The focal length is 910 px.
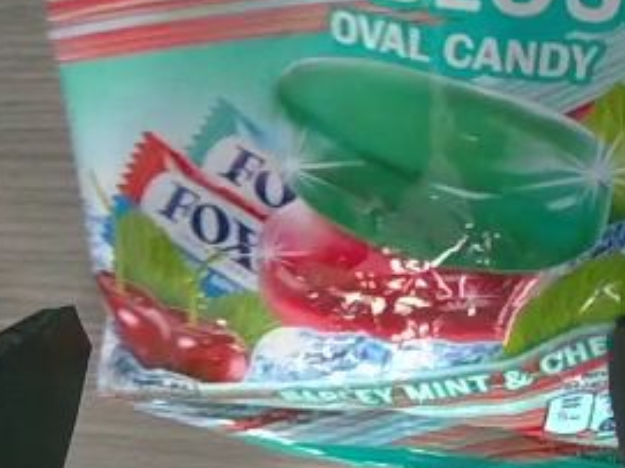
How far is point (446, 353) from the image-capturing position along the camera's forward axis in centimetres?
15.1

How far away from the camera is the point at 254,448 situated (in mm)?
223

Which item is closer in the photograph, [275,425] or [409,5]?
[409,5]

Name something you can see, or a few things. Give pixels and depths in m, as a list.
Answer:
- teal Mint Blossom packet (494, 63): 0.119 m

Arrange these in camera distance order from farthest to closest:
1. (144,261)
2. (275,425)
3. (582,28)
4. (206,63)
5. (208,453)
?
(208,453), (275,425), (144,261), (206,63), (582,28)

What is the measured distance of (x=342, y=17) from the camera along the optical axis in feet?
0.405

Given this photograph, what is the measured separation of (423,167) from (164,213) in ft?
0.153

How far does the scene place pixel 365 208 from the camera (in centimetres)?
13.8

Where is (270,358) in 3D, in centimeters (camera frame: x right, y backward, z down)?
(-0.7, -16.1, 2.2)

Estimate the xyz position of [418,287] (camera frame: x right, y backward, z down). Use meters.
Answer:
(0.017, -0.143, 0.008)

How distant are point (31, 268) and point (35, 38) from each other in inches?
2.26

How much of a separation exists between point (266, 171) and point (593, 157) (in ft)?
0.163

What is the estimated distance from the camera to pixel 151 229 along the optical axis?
15.5cm

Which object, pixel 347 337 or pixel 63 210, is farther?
pixel 63 210

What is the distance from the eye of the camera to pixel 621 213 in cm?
12.8

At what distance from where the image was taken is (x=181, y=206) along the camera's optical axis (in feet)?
0.494

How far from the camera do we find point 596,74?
0.384 feet
